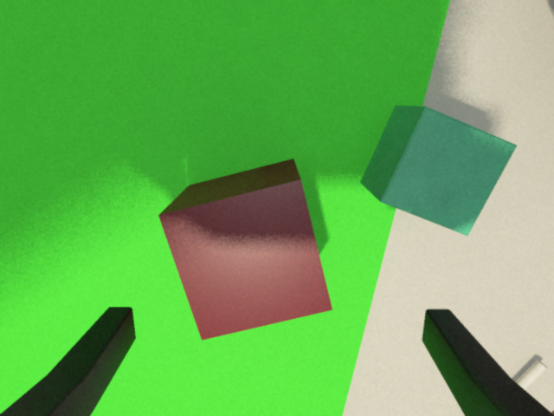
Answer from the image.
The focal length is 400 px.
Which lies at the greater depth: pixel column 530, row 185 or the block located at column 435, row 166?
pixel column 530, row 185

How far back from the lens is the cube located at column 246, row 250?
~146 millimeters

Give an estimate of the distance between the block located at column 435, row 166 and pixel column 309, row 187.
~62 millimeters

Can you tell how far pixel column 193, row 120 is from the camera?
~186 millimeters

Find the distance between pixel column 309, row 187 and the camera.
~194 millimeters

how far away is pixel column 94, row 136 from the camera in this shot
~187 millimeters

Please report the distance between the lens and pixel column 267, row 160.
~191 millimeters

